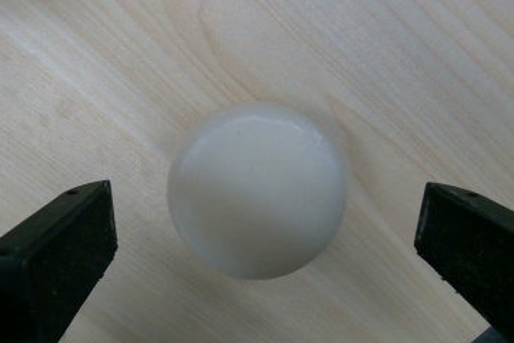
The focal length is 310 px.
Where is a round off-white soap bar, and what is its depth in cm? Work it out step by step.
Position in the image: (256, 183)
Opposite edges: (209, 264), (307, 117)
Size in pixels = √((307 - 209)² + (264 - 117)²) = 177 px
Actual size ≈ 6.2 cm
Depth = focal length · actual size / size in pixels = 310 · 6.2 / 177 = 10.9 cm
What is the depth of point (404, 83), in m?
0.134
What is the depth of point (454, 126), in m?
0.138
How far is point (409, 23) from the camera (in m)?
0.129
